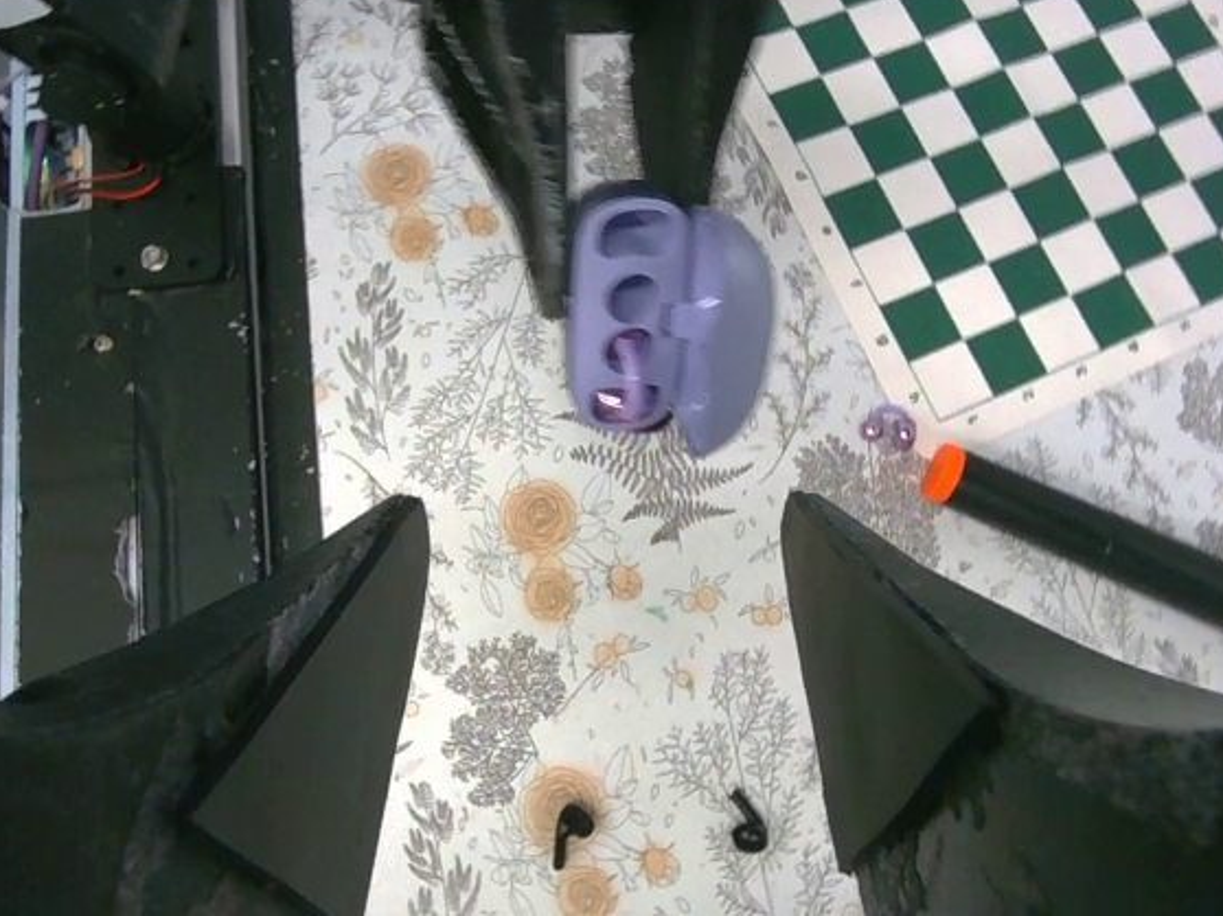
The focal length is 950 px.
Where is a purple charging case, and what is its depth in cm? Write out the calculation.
Location: (667, 264)
Edges: (653, 428), (683, 209)
Apparent span = √((683 − 653)² + (428 − 209)²) = 221 px
True span ≈ 5.4 cm
Depth = focal length × true span / apparent span = 950 × 5.4 / 221 = 23.2 cm
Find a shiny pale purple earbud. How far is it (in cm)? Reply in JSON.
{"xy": [888, 424], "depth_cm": 53.3}
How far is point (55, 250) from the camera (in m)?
0.523
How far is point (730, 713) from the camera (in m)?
0.491
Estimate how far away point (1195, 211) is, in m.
0.580
